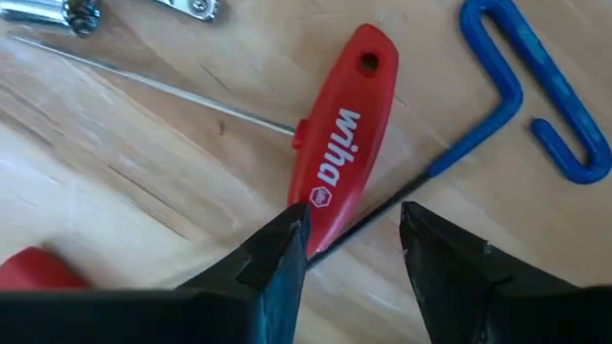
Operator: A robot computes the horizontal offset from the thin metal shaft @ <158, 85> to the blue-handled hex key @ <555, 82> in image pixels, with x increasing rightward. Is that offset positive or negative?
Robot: positive
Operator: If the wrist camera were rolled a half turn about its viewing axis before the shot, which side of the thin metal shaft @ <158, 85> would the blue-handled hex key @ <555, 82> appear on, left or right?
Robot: left
